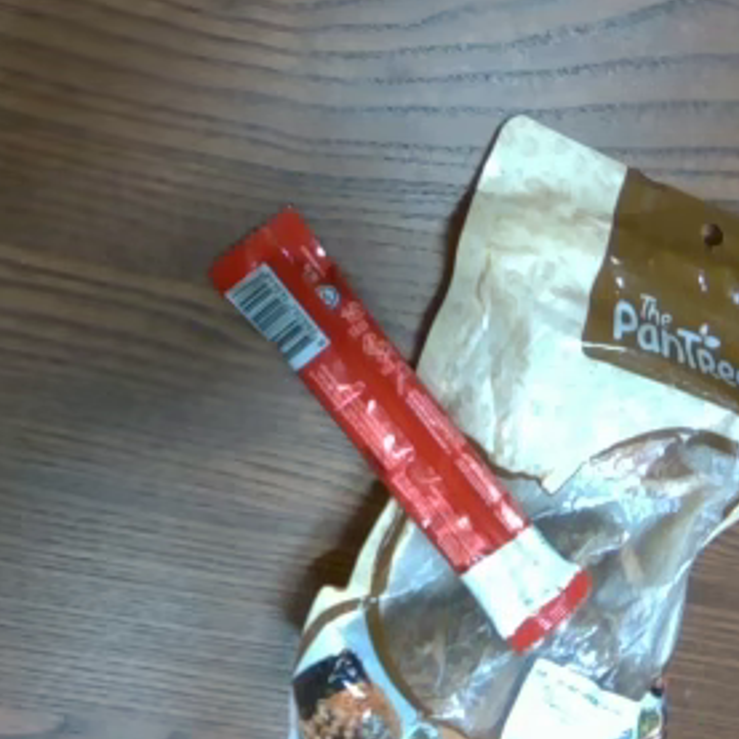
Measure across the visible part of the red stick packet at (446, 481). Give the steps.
Physical size ≈ 15.8 cm
Opposite edges: (248, 239), (560, 621)
Apparent size = √((560 − 248)² + (621 − 239)²) = 493 px
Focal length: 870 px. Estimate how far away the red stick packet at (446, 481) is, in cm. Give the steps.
Depth = focal length × physical size ÷ apparent size = 870 × 15.8 ÷ 493 = 27.9 cm
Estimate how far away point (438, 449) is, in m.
0.273
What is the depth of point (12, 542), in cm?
28.8
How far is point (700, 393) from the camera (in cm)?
27.1
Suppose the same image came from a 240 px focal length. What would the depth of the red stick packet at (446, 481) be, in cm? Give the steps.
Depth = focal length × physical size ÷ apparent size = 240 × 15.8 ÷ 493 = 7.7 cm
